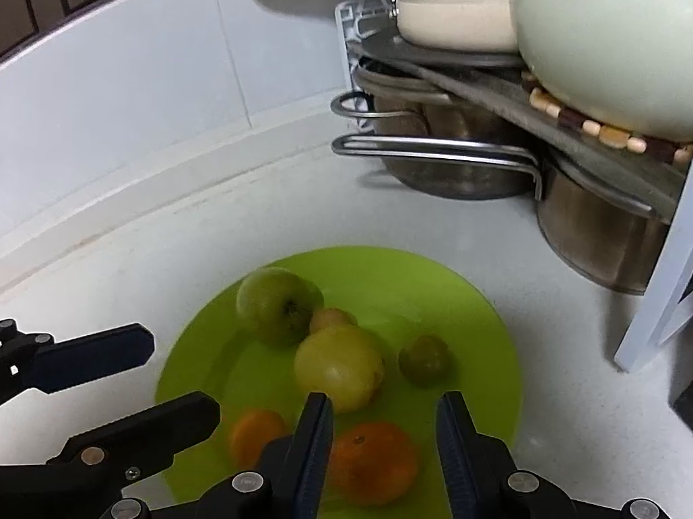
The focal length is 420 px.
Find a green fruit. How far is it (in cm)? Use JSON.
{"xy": [275, 301], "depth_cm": 24.0}
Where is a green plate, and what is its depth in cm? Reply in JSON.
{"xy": [402, 295], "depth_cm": 27.8}
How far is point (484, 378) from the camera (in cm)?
22.1
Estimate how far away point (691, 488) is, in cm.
16.6
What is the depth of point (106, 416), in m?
0.241
